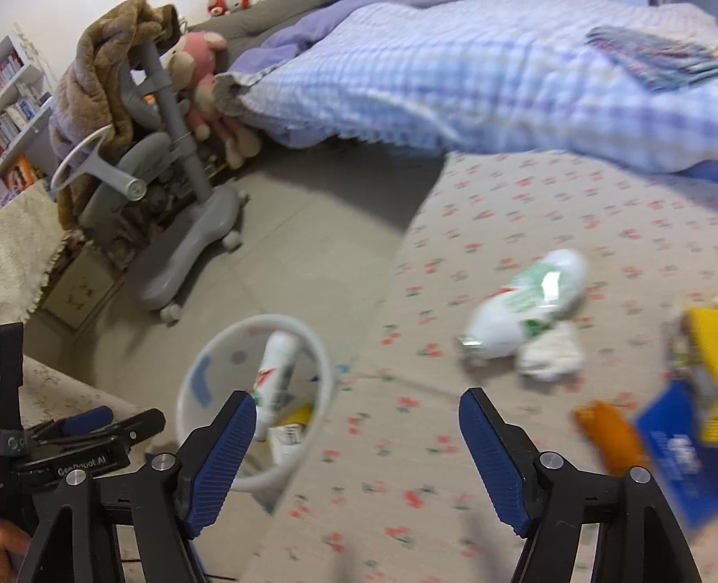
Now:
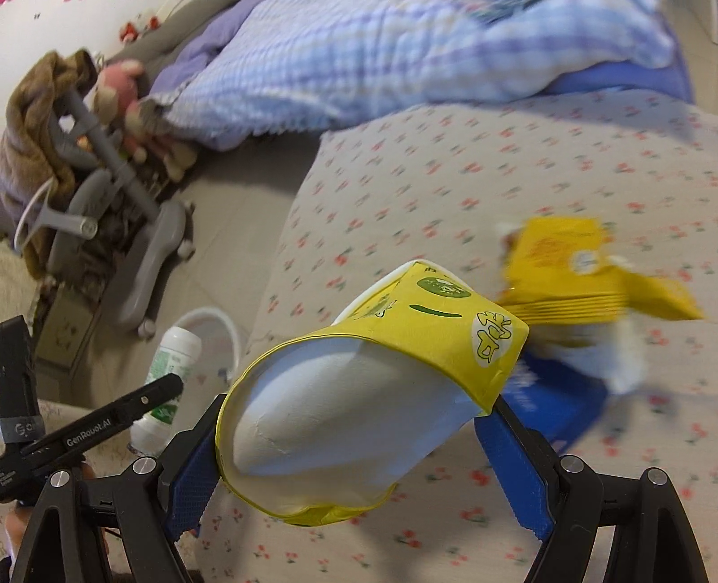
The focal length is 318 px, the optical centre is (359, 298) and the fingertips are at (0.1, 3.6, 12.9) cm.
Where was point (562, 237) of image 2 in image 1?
out of view
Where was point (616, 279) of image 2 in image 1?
out of view
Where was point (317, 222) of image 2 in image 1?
[451, 249]
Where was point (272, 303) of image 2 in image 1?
[388, 333]
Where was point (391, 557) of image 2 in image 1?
out of view
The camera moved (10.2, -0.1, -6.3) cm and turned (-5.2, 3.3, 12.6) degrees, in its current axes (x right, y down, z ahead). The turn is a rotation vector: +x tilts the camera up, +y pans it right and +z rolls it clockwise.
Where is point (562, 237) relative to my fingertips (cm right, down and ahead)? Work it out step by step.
In image 1: out of view, so can't triangulate
Depth ≈ 16.1 cm
Right of the camera ≈ 12.3 cm
Down from the camera ≈ -3.7 cm
Offset = (right, down, depth) − fingertips = (12.3, -3.7, 16.1) − (0.1, 3.6, 12.9) = (12.2, -7.3, 3.2) cm
Between the fingers? no
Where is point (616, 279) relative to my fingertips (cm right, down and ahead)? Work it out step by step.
In image 1: out of view, so can't triangulate
Depth ≈ 11.4 cm
Right of the camera ≈ 12.2 cm
Down from the camera ≈ -0.9 cm
Offset = (right, down, depth) − fingertips = (12.2, -0.9, 11.4) − (0.1, 3.6, 12.9) = (12.1, -4.5, -1.5) cm
Between the fingers? no
